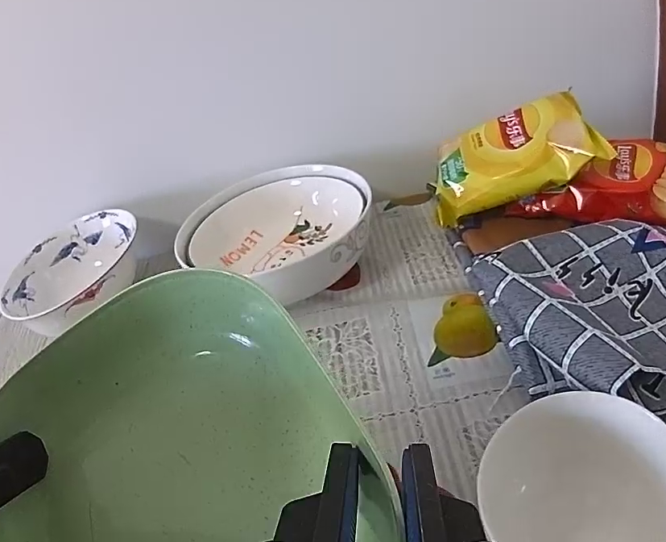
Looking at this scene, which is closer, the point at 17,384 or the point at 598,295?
the point at 17,384

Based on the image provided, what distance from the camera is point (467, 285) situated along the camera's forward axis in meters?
0.436

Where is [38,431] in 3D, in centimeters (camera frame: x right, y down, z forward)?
(-10.6, 5.2, 14.7)

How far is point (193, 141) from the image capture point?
544 millimetres

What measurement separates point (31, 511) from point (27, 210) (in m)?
0.541

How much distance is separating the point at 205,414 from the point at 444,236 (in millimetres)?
392

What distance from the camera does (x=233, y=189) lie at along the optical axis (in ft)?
1.789

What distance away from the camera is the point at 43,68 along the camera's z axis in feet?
1.536

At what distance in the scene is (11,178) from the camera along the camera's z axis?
53.1 cm

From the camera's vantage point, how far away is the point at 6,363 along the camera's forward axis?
0.501 meters

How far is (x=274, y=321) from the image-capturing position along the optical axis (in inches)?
5.70

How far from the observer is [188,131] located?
1.762 ft

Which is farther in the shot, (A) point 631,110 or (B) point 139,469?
(A) point 631,110

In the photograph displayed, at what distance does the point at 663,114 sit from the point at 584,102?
12.4 centimetres

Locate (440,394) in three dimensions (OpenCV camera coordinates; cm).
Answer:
(7.8, 9.0, 34.8)

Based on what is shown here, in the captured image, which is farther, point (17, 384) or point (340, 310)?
point (340, 310)

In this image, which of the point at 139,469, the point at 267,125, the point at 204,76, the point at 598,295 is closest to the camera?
the point at 139,469

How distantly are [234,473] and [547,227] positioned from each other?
0.423 metres

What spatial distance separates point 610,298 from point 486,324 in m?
0.104

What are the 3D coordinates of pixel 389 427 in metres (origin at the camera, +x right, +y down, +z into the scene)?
(0.039, 0.110, 0.335)

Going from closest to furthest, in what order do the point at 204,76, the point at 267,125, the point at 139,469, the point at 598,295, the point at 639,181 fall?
the point at 139,469 → the point at 598,295 → the point at 639,181 → the point at 204,76 → the point at 267,125

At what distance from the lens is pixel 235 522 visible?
0.129 metres
